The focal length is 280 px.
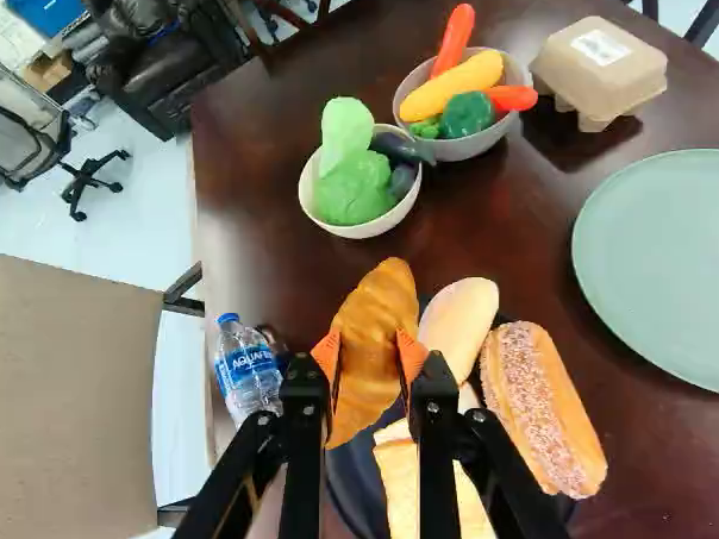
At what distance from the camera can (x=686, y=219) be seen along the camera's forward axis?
0.28m

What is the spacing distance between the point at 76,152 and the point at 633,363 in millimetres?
3974

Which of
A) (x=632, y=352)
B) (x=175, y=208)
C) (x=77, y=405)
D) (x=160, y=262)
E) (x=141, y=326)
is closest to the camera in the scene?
(x=632, y=352)

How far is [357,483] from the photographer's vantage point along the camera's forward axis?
0.27 m

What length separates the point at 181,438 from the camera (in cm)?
118.5

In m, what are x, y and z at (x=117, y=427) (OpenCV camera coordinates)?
(-0.440, 0.288, 0.500)

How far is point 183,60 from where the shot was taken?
1774mm

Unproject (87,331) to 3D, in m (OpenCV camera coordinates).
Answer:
(-0.512, 0.117, 0.532)

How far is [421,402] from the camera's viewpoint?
12.3 centimetres

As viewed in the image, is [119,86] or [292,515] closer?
[292,515]

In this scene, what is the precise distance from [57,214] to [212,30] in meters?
1.95

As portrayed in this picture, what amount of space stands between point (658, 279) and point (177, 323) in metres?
1.72

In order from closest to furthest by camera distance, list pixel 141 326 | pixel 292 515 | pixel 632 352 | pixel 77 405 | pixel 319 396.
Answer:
1. pixel 292 515
2. pixel 319 396
3. pixel 632 352
4. pixel 77 405
5. pixel 141 326

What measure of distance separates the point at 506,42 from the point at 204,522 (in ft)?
2.20

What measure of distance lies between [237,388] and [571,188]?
17.86 inches

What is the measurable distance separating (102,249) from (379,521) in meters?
2.43

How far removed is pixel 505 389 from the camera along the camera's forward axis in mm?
223

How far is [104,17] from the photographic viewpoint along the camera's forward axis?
6.274 feet

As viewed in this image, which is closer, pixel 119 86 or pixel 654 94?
pixel 654 94

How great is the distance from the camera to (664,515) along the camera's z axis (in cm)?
19.7

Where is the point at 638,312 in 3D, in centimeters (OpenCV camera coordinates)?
(27.0, 4.1, 25.9)

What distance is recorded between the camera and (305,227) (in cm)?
44.5

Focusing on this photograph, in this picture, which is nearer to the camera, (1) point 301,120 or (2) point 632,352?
(2) point 632,352
